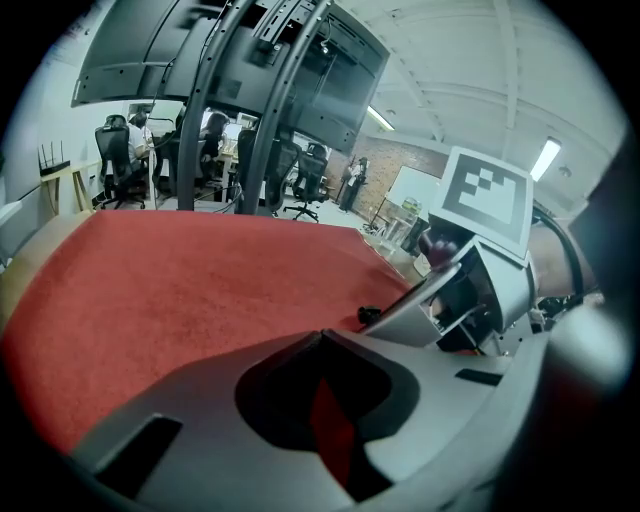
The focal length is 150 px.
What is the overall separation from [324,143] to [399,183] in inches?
139.21

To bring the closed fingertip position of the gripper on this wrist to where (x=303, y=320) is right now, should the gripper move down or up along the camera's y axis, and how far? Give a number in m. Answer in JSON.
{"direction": "down", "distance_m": 0.021}

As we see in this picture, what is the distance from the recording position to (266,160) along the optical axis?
417 mm

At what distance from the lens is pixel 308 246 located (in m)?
0.285

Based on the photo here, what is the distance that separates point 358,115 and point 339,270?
784mm

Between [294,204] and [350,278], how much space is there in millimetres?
2942

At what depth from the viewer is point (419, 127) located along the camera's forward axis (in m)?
2.872

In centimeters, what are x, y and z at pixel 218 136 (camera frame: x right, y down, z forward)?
(-105.0, -120.4, 114.4)

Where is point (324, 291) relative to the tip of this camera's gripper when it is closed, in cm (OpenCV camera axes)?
(-0.3, 0.0, 9.8)

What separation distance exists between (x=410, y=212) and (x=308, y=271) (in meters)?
0.380

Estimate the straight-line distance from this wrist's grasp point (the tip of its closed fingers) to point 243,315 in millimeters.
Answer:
91

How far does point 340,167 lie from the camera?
4.653m

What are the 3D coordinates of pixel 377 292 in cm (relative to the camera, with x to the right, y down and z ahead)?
(9.8, 6.8, 24.9)

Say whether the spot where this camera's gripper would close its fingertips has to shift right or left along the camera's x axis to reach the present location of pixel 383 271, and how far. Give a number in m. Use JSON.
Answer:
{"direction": "right", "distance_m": 0.130}

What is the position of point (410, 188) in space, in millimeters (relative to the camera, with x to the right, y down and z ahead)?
(2078, -1508, 3050)

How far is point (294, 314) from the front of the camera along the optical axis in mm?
161

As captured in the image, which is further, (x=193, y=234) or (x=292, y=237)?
(x=292, y=237)

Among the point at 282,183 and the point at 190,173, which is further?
the point at 282,183

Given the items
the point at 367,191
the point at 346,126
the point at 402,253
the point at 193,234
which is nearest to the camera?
the point at 193,234

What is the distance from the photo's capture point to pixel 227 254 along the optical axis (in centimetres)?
19.1

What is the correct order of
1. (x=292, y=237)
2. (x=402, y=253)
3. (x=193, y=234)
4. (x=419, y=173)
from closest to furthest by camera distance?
(x=193, y=234) → (x=292, y=237) → (x=402, y=253) → (x=419, y=173)

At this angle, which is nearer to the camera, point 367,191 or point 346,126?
point 346,126

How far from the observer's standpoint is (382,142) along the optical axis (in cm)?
412.4

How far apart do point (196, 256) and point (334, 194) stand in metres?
5.326

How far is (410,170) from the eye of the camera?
9.933 ft

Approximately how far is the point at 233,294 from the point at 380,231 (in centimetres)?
337.6

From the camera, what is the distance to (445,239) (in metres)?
0.105
